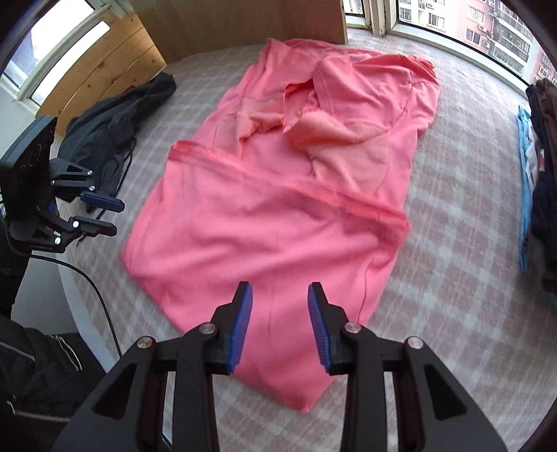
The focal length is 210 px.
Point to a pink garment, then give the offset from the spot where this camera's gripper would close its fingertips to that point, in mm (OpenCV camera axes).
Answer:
(279, 209), offset (-1, -60, 66)

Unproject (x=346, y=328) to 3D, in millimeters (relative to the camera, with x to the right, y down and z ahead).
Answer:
(28, 39, 81)

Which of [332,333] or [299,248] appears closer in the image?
[332,333]

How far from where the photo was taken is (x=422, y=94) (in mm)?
189

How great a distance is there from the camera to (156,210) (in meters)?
0.236

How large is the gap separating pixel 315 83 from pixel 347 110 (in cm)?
6.5

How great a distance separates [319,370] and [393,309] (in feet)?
0.241

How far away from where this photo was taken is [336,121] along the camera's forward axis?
0.633ft

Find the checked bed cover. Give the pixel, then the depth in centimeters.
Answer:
[453, 261], 13.4 centimeters

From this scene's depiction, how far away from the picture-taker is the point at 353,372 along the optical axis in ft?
0.198

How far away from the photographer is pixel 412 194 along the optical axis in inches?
6.42

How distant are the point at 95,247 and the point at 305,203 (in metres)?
0.407

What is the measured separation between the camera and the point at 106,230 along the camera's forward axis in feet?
0.670

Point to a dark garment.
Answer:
[115,129]

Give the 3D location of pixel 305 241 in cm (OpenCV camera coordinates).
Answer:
(2.3, 0.5, 17.7)

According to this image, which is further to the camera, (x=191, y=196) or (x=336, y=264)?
(x=191, y=196)

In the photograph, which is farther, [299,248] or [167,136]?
[167,136]

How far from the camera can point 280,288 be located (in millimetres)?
171

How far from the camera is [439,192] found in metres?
0.154

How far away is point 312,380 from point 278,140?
0.238 metres
